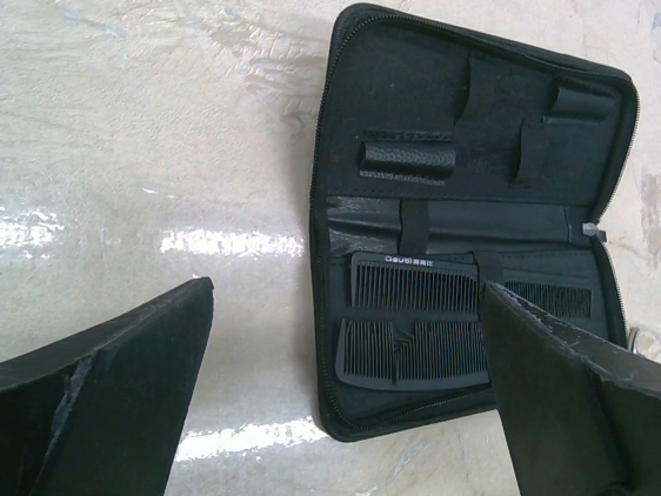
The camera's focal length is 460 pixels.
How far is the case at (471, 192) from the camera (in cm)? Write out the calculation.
Real size: about 20.3 cm
Edges: (460, 416), (480, 33)
Size in pixels = sqrt((480 - 460)^2 + (416 - 33)^2) = 384 px
Depth = focal length * real size / size in pixels = 460 * 20.3 / 384 = 24.3 cm
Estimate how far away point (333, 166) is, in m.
0.23
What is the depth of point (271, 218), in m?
0.23
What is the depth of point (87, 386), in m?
0.08
